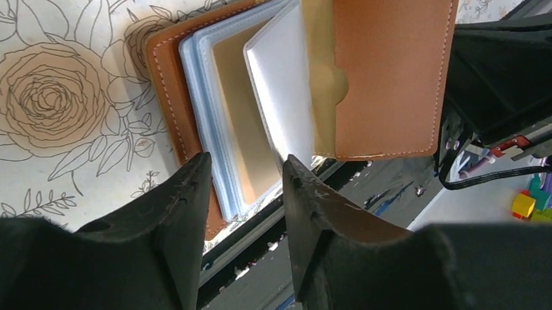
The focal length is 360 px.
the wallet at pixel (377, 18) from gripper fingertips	0.090 meters
